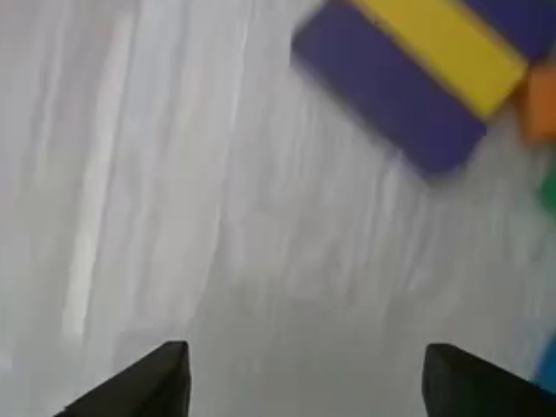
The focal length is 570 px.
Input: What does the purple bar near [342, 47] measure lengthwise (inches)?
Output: approximately 3.0 inches
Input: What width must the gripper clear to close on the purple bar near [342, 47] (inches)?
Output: approximately 1.0 inches
